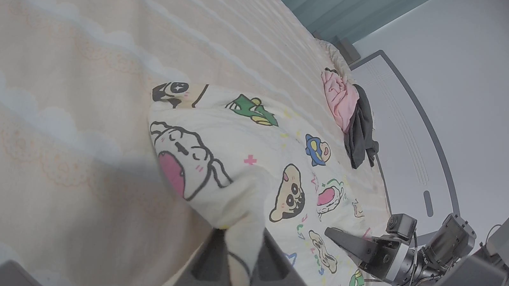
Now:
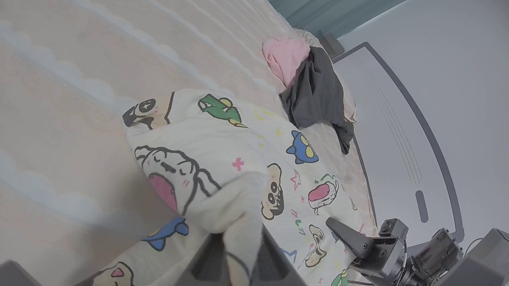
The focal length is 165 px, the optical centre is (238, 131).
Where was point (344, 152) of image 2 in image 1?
[370, 165]
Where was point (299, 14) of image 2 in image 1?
[319, 21]
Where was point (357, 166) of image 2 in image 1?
[376, 170]
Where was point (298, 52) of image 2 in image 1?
[352, 102]
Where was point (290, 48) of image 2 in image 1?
[348, 100]
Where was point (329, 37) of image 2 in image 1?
[345, 42]
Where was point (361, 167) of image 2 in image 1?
[379, 170]
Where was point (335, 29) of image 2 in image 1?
[350, 34]
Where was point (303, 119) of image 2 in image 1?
[358, 160]
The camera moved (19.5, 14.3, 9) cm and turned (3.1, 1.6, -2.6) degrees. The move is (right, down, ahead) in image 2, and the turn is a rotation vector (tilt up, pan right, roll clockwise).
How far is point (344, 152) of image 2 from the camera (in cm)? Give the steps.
Match in image 1: (370, 165)
Lens distortion: too large to triangulate
Depth: about 56.3 cm
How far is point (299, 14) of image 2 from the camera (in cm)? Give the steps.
Match in image 1: (319, 21)
Lens distortion: too large to triangulate
Depth: about 123.8 cm
